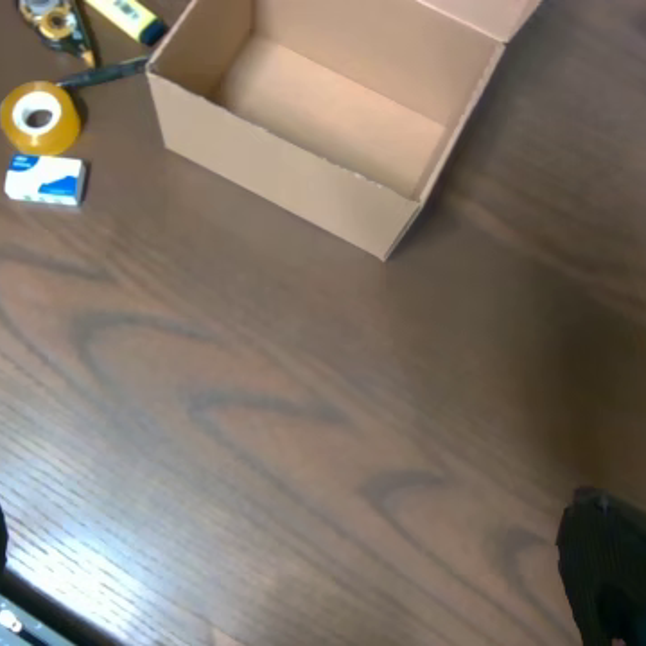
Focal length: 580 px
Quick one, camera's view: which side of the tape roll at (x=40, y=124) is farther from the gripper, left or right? left
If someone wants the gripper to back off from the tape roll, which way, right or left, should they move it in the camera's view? right
